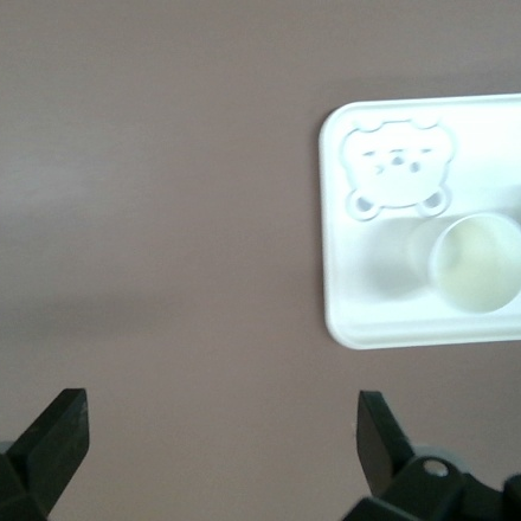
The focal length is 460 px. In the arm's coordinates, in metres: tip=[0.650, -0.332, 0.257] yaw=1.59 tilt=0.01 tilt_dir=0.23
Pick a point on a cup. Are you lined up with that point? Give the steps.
Cup: at (475, 259)
Going straight down, the gripper lands at: (239, 280)
Error right in the image ≈ 0.216 m
Error up in the image ≈ 0.016 m
Image right, in the arm's axes = (cos(yaw), sin(yaw)) = (cos(1.59), sin(1.59)) = (-0.019, 1.000)
Image up, in the arm's axes = (-sin(yaw), cos(yaw)) = (-1.000, -0.019)
Move = error right × image right + error up × image up = 0.216 × (-0.019, 1.000) + 0.016 × (-1.000, -0.019) = (-0.020, 0.216) m
New position = tip + move = (0.650, -0.332) + (-0.020, 0.216) = (0.630, -0.116) m
Distance to move = √((-0.020)² + 0.216²) = 0.217 m
Lined up (within 0.02 m)? 0.217 ≥ 0.02, so no
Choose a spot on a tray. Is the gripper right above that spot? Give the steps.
Tray: at (506, 154)
Going straight down, the gripper lands at: (239, 280)
Error right in the image ≈ 0.241 m
Error up in the image ≈ 0.111 m
Image right, in the arm's axes = (cos(yaw), sin(yaw)) = (cos(1.59), sin(1.59)) = (-0.019, 1.000)
Image up, in the arm's axes = (-sin(yaw), cos(yaw)) = (-1.000, -0.019)
Move = error right × image right + error up × image up = 0.241 × (-0.019, 1.000) + 0.111 × (-1.000, -0.019) = (-0.116, 0.239) m
New position = tip + move = (0.650, -0.332) + (-0.116, 0.239) = (0.534, -0.093) m
Distance to move = √((-0.116)² + 0.239²) = 0.266 m
Lined up (within 0.02 m)? 0.266 ≥ 0.02, so no
